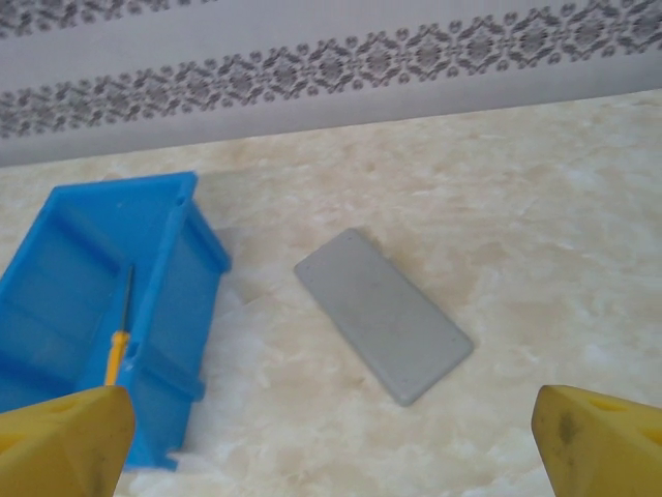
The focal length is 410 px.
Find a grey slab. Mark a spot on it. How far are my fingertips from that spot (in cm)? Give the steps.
Where the fingertips would meet: at (333, 406), depth ≈ 9.3 cm
Grey slab: at (400, 333), depth ≈ 35.3 cm
Ahead = object depth − fingertip depth = 35.3 − 9.3 = 26.0 cm
Right of the fingertips ≈ 6.0 cm
Down from the fingertips ≈ 3.5 cm
Distance = √(ahead² + right² + down²) = √(26.0² + 6.0² + 3.5²) = 26.9 cm
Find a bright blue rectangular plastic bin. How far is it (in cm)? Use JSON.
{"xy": [63, 284], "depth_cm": 38.9}
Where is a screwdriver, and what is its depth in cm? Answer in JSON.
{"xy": [116, 342], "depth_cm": 39.5}
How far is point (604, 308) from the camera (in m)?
0.350
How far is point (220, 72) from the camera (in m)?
0.520
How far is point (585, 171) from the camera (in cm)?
43.6
